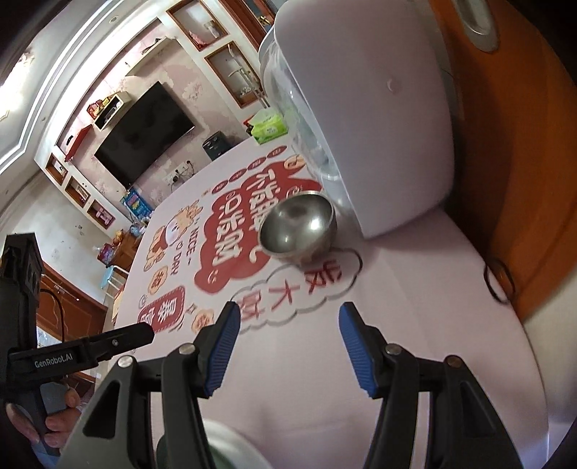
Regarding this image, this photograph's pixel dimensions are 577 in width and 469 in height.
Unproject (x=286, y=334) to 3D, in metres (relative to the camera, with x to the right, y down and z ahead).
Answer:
(-0.004, 0.107, 0.260)

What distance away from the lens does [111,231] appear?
2163 mm

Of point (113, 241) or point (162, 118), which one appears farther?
point (113, 241)

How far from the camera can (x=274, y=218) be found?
1.049ft

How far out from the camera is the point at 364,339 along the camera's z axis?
0.09 m

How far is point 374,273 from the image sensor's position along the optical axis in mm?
252

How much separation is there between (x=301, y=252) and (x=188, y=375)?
20.3 centimetres

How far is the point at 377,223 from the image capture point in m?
0.24

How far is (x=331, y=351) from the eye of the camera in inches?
8.73

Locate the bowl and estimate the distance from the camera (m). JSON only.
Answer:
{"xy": [298, 226], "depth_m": 0.310}

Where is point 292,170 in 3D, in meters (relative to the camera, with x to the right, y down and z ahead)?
(0.005, -0.177, 0.482)

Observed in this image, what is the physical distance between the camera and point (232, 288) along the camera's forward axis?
0.35 meters

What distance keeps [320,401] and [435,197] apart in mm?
269

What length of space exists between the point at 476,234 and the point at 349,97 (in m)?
0.22

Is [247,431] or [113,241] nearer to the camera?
[247,431]

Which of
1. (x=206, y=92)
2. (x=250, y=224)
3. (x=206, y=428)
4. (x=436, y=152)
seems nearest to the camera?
(x=436, y=152)

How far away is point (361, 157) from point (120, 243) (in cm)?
276.4

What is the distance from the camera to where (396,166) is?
18.3cm
